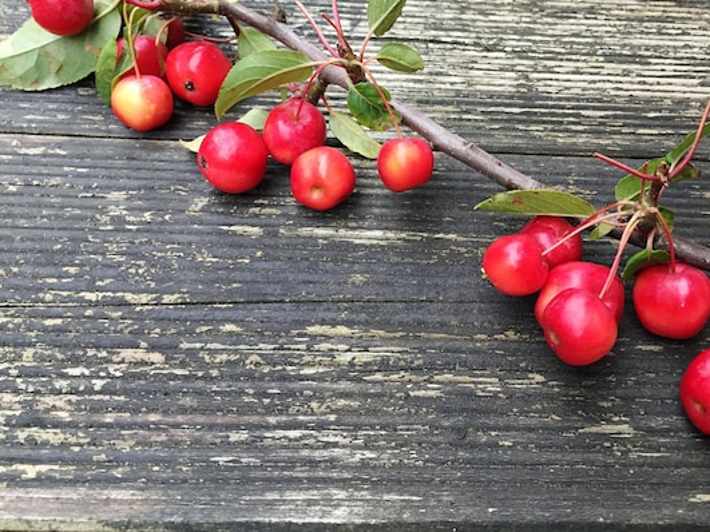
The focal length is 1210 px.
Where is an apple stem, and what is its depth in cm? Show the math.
Pixel: (590, 223)
Edge pixels: (543, 251), (623, 203)
Span in the image = √((623 − 543)² + (251 − 203)²) = 93 px
Physical span ≈ 2.8 cm
Depth = focal length × physical span ÷ span in the image = 1210 × 2.8 ÷ 93 = 36.4 cm
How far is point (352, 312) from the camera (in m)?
0.38
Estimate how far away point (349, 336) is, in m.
0.37
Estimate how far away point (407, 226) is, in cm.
40.1
